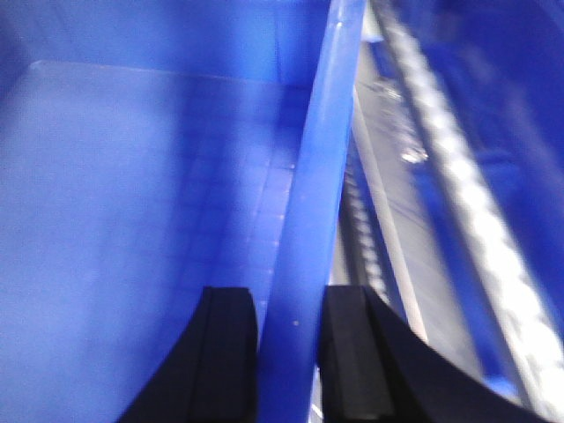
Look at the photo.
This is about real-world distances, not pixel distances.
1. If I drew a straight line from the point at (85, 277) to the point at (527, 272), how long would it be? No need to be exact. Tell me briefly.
Straight line: 345 mm.
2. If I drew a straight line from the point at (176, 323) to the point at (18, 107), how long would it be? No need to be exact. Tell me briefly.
Straight line: 247 mm.
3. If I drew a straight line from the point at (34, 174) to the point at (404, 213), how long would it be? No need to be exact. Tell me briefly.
Straight line: 321 mm.
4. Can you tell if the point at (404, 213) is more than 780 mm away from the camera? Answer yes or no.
no
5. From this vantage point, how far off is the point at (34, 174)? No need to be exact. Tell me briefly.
About 343 mm.
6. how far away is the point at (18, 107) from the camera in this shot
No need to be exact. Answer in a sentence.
I'd estimate 384 mm.
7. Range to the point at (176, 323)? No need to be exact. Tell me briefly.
289 mm from the camera.
